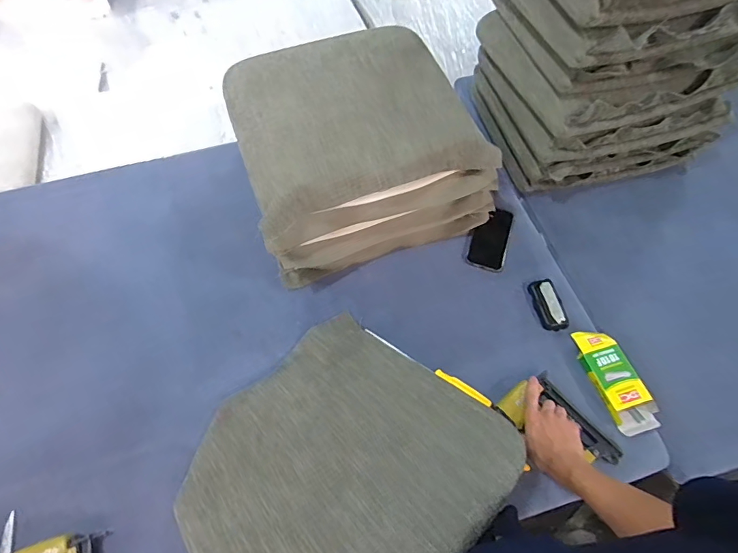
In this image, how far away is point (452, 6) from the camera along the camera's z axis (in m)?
1.730

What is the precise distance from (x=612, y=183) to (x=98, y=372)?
1.237 m

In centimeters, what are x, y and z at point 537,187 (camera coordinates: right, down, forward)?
(39.3, -20.9, 102.6)

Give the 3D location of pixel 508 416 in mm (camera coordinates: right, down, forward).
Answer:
(250, 253, 785)

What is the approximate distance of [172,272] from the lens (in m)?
0.981

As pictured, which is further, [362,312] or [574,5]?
[362,312]

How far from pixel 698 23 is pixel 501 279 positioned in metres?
0.578

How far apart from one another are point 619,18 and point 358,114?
1.527 feet

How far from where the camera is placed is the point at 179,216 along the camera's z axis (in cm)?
103.7

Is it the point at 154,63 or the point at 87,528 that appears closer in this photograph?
the point at 87,528

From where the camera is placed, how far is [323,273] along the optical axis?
95.5cm

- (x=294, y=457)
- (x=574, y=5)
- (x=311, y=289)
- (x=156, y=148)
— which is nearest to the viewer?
(x=294, y=457)

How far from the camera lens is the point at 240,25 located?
169.4cm

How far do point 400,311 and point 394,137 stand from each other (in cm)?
37.1

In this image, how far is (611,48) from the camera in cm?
75.6

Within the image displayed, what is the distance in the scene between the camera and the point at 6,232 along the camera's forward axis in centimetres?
100.4

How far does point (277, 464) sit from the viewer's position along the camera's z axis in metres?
0.673

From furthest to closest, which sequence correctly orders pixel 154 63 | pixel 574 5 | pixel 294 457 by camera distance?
1. pixel 154 63
2. pixel 574 5
3. pixel 294 457

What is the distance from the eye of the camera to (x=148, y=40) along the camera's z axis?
1659 millimetres

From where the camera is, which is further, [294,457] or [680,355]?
[680,355]

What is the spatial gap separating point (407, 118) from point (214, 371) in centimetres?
63.2

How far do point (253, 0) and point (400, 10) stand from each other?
614mm

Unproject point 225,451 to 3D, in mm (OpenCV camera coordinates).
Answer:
(-248, 301, 728)
